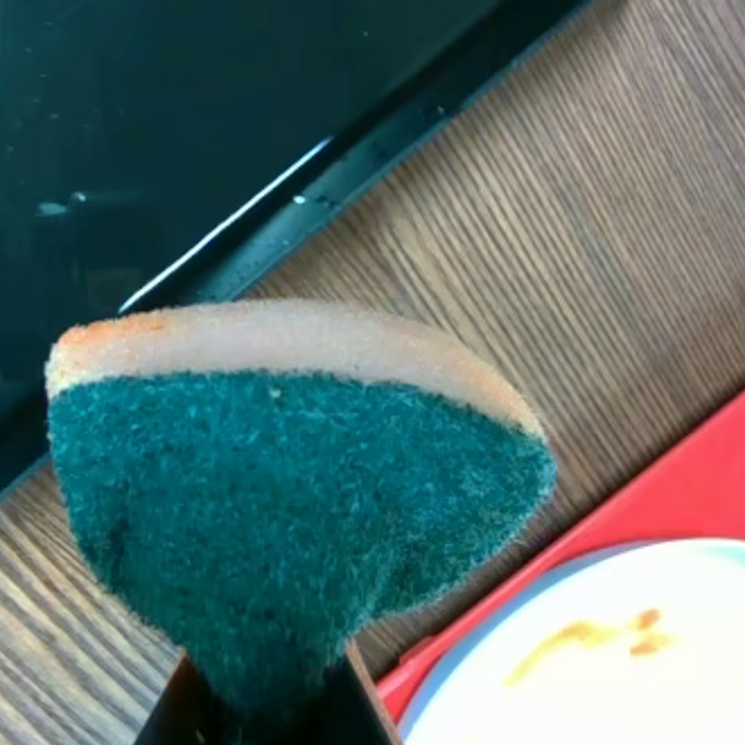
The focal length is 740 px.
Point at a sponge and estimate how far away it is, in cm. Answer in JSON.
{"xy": [305, 463], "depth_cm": 7.0}
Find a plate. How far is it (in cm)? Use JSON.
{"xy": [667, 687], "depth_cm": 24.6}
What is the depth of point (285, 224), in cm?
16.6
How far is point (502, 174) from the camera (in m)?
0.200
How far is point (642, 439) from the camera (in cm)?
22.8
